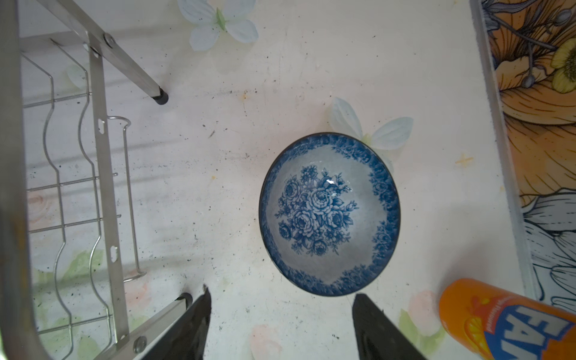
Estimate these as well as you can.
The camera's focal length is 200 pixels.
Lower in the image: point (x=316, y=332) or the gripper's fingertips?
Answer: Point (x=316, y=332)
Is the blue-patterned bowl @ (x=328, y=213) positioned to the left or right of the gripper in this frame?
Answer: right
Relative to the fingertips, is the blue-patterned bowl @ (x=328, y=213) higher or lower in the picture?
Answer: Higher
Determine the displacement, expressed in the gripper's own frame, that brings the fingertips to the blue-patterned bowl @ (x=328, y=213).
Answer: 0.049m right / 0.023m down / 0.110m forward
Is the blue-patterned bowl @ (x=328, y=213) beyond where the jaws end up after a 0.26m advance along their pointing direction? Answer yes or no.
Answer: No
